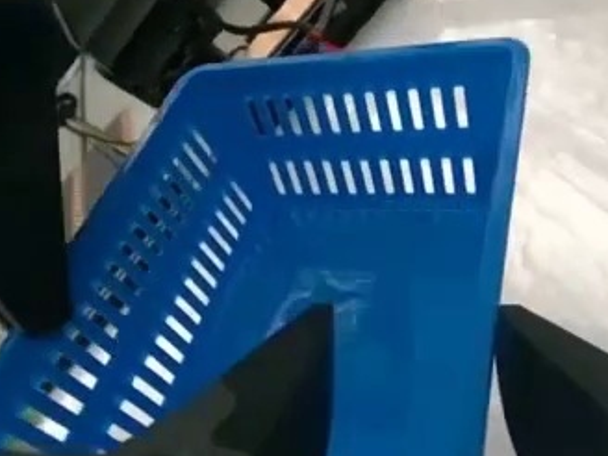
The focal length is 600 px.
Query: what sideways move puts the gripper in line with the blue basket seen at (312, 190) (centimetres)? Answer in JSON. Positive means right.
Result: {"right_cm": -3}
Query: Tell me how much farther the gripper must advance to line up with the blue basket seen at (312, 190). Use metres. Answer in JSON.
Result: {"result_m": 0.09}
